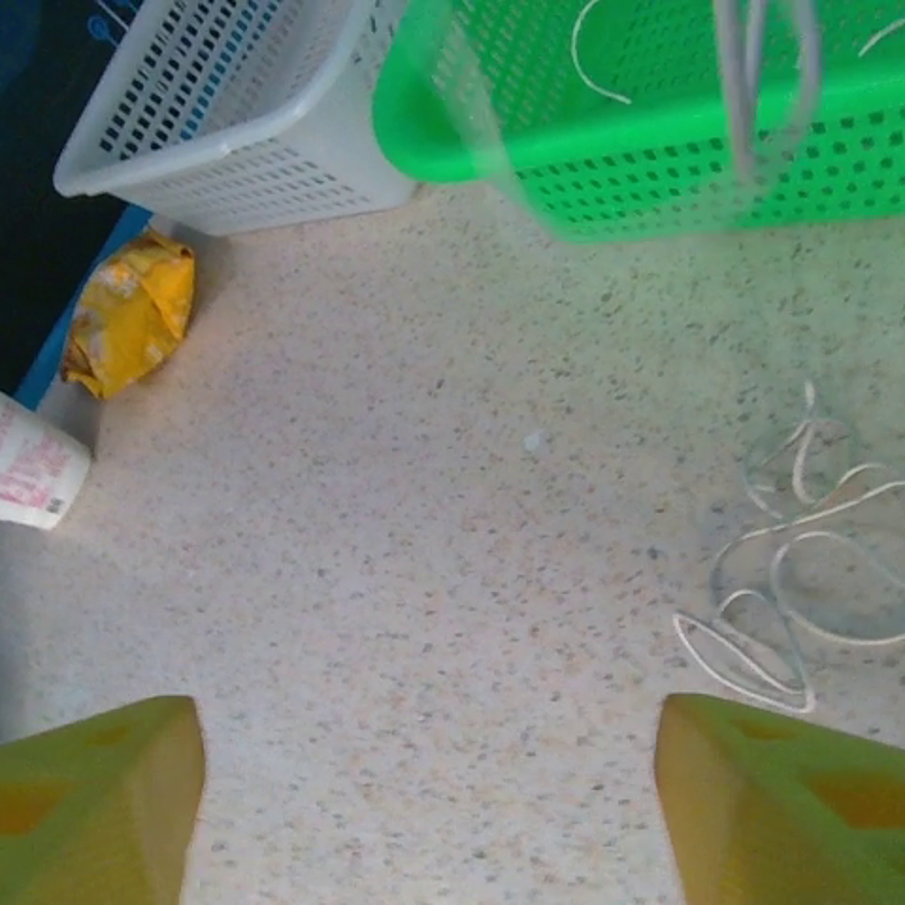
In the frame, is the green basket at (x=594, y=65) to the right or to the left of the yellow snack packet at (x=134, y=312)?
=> Right
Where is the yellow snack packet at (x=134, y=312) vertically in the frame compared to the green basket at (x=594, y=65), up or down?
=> Down
